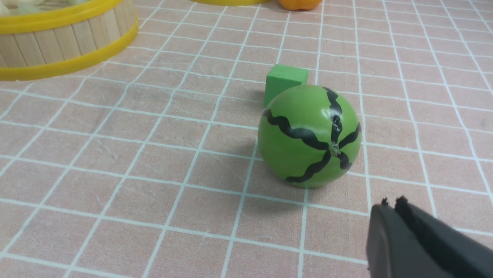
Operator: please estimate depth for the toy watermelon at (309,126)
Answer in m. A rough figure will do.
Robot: 0.23 meters
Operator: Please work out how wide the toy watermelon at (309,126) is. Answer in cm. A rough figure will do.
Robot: 7 centimeters
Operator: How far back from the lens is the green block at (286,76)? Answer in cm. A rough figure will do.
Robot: 33 centimeters
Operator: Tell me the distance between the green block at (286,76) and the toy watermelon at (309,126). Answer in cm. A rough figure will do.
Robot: 11 centimeters
